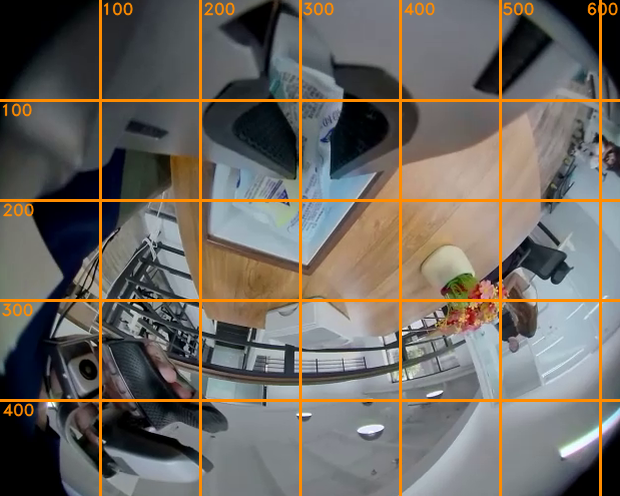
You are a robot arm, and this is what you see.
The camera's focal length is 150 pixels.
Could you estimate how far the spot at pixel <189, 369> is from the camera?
about 55.4 cm
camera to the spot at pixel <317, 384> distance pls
about 77.3 cm
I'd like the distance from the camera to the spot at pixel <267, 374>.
about 70.7 cm
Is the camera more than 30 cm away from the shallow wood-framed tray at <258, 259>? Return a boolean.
false
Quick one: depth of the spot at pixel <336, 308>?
about 45.1 cm
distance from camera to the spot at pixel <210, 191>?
about 10.3 cm
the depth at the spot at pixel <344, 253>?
about 28.5 cm
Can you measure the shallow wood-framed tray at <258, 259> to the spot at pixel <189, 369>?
about 96.9 cm
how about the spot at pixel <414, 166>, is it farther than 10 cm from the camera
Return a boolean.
true
